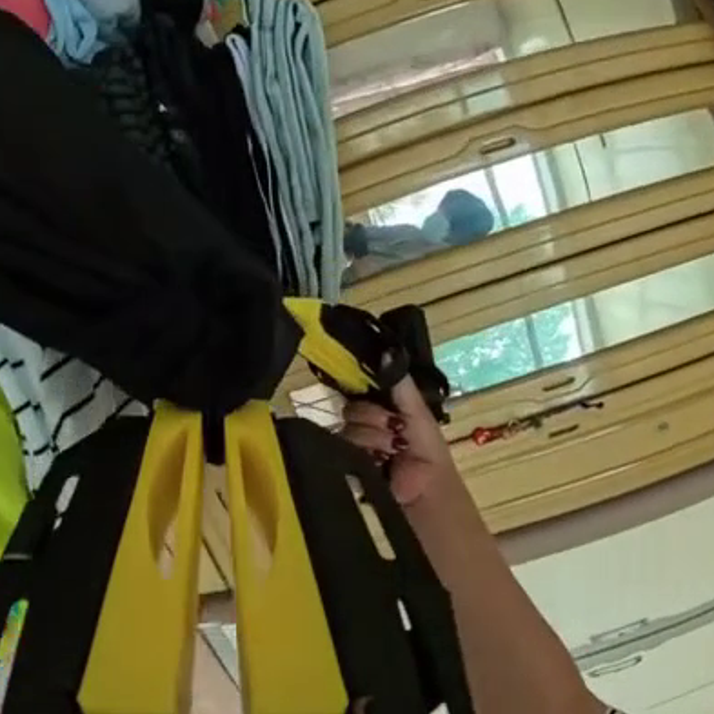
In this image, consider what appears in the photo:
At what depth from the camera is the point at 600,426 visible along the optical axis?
1.938 metres

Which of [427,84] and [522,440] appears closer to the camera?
[427,84]

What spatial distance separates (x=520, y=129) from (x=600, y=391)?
97.9 centimetres

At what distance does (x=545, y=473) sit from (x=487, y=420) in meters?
0.336

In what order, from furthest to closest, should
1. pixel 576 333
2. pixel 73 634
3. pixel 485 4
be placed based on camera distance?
1. pixel 576 333
2. pixel 485 4
3. pixel 73 634

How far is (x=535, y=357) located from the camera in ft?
6.185

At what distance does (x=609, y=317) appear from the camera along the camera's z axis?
1833 millimetres

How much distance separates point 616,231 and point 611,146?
29.1cm

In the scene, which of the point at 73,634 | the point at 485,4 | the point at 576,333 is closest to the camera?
the point at 73,634

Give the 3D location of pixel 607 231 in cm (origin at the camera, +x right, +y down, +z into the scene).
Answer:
(90.0, -44.5, 173.0)

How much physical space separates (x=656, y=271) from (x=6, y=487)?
2.046 m

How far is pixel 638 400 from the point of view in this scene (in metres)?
1.912

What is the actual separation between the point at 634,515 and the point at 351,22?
2.101 metres

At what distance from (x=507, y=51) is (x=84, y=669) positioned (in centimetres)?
187.5

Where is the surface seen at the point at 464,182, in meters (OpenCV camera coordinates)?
(0.374, -0.575, 1.682)

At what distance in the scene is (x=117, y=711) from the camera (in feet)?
0.166

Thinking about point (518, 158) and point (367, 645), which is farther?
point (518, 158)

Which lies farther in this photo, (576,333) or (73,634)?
(576,333)

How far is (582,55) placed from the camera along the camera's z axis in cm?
152.3

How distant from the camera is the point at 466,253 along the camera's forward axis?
1750 mm

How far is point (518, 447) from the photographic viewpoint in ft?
6.421

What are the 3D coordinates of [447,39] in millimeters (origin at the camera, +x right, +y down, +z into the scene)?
(344, -1009, 1504)

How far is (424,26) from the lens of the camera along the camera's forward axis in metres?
1.487
